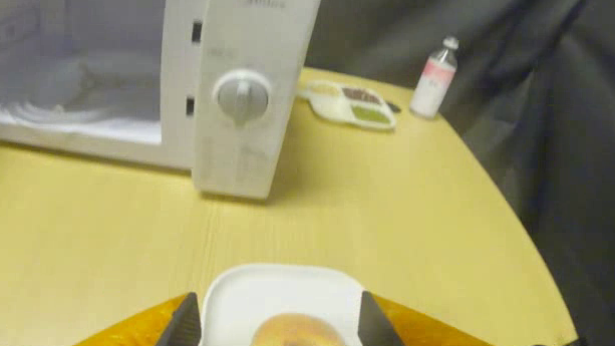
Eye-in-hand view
Tell me the distance between the camera and the wood-grain table at (40, 251). Tell me briefly.
Answer: It's 21.3 centimeters away.
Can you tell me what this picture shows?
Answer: A gripper with orange parts is over a white plate holding a round, golden-brown item, on a pale wooden table with an open white microwave, a divided tray and a bottle behind it.
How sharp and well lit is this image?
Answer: It's brightly lit but soft and blurry, with a washed-out look.
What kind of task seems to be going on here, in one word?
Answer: Cooking
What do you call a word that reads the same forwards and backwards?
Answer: A palindrome
